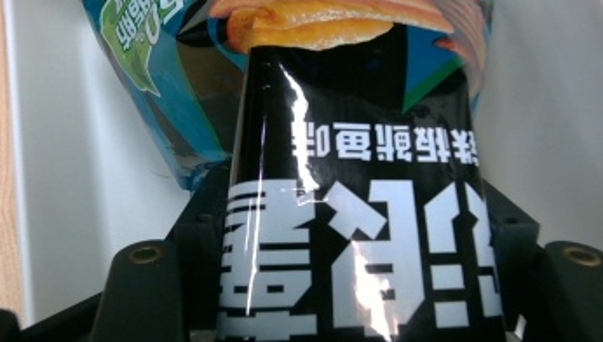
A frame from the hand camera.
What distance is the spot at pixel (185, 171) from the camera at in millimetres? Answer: around 125 mm
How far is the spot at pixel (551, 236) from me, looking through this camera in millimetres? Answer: around 158 mm
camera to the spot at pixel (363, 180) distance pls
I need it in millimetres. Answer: around 67 mm
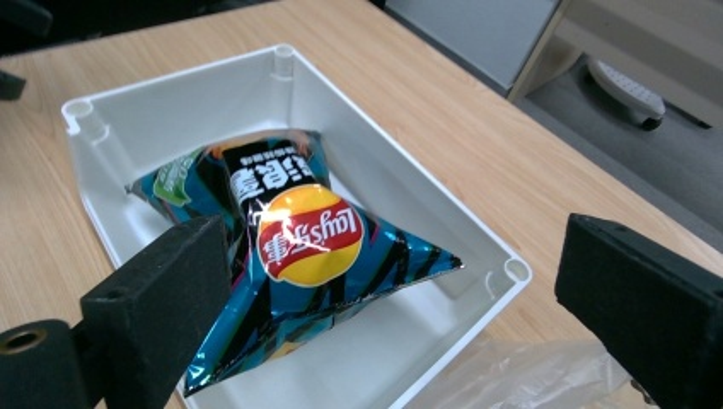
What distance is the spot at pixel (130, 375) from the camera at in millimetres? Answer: around 60 mm
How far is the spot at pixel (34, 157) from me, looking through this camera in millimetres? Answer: around 323 mm
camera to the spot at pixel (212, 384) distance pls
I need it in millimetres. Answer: around 174 mm
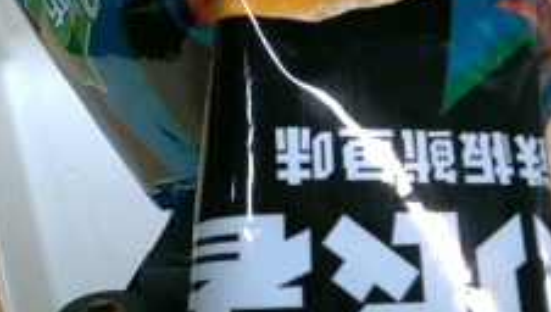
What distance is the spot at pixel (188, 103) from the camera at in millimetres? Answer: around 88 mm
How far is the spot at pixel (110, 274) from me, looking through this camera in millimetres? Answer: around 302 mm
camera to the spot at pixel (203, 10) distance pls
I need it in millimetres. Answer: around 76 mm
